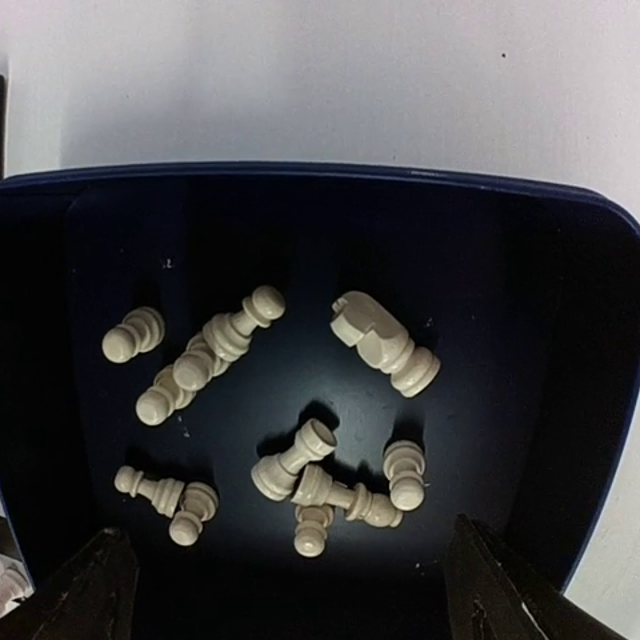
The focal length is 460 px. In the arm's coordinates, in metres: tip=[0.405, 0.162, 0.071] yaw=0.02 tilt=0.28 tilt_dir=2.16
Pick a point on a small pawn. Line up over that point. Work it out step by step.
Small pawn: at (200, 500)
Where the gripper would land: (316, 435)
Error right in the image ≈ -0.046 m
Error up in the image ≈ -0.035 m
Image right, in the arm's axes = (cos(yaw), sin(yaw)) = (cos(0.02), sin(0.02)) = (1.000, 0.020)
Image up, in the arm's axes = (-sin(yaw), cos(yaw)) = (-0.020, 1.000)
Move = error right * image right + error up * image up = -0.046 * (1.000, 0.020) + (-0.035) * (-0.020, 1.000) = (-0.045, -0.036) m
Target = tip + move = (0.405, 0.162) + (-0.045, -0.036) = (0.360, 0.126) m
Length of the move = sqrt((-0.045)^2 + (-0.036)^2) = 0.058 m
Lined up before moving (within 0.02 m)? 0.058 >= 0.02, so no
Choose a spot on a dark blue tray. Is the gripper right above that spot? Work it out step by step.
Dark blue tray: at (523, 280)
Where the gripper would land: (316, 435)
Error right in the image ≈ 0.069 m
Error up in the image ≈ 0.052 m
Image right, in the arm's axes = (cos(yaw), sin(yaw)) = (cos(0.02), sin(0.02)) = (1.000, 0.020)
Image up, in the arm's axes = (-sin(yaw), cos(yaw)) = (-0.020, 1.000)
Move = error right * image right + error up * image up = 0.069 * (1.000, 0.020) + 0.052 * (-0.020, 1.000) = (0.068, 0.053) m
Target = tip + move = (0.405, 0.162) + (0.068, 0.053) = (0.473, 0.215) m
Length of the move = sqrt(0.068^2 + 0.053^2) = 0.086 m
Lined up (within 0.02 m)? 0.086 >= 0.02, so no
